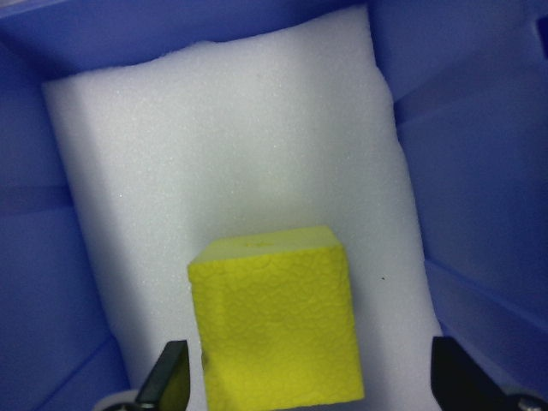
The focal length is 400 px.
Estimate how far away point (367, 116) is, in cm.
19.9
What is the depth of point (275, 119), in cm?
20.0
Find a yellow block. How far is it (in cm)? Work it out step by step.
Location: (271, 293)
Endpoints: (198, 331), (352, 311)
Apparent size = sqrt((352 - 198)^2 + (331 - 311)^2) = 155 px
Real size ≈ 5.7 cm
Distance = focal length * real size / apparent size = 400 * 5.7 / 155 = 14.7 cm
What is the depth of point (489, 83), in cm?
12.0
